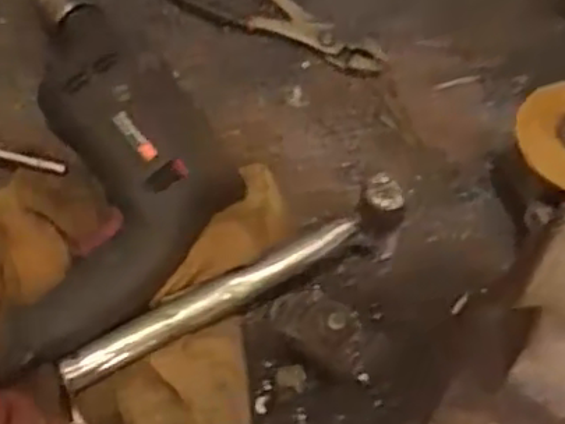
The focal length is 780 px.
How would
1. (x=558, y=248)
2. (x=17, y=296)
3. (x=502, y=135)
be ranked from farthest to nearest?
(x=502, y=135) > (x=17, y=296) > (x=558, y=248)

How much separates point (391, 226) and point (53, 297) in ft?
0.728

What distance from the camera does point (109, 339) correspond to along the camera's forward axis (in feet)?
1.551

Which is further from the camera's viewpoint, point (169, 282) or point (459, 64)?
point (459, 64)

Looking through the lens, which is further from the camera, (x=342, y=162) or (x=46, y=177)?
(x=342, y=162)

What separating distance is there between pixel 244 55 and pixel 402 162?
14.6 centimetres

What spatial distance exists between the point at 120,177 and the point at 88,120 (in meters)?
0.048

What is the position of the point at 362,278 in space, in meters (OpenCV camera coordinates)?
(0.053, 0.046, 0.548)

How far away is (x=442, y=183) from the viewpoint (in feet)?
1.935

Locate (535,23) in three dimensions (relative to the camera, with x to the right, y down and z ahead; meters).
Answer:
(0.197, -0.150, 0.658)

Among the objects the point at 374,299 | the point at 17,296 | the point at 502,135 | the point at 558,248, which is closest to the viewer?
the point at 558,248

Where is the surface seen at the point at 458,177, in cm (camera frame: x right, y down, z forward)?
(12.6, -2.5, 59.3)

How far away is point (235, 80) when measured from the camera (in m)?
0.607

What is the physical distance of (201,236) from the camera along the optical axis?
50.1cm

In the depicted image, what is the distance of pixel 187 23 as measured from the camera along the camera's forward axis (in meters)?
0.611

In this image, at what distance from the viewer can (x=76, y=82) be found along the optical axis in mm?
508

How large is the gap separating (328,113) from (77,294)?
0.239m

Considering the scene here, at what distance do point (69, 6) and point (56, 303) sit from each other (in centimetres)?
22.3

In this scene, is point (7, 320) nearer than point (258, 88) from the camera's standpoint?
Yes

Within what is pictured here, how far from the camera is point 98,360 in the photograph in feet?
1.544

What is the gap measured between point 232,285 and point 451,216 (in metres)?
0.178

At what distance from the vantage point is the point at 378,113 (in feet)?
1.987

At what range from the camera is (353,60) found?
613mm
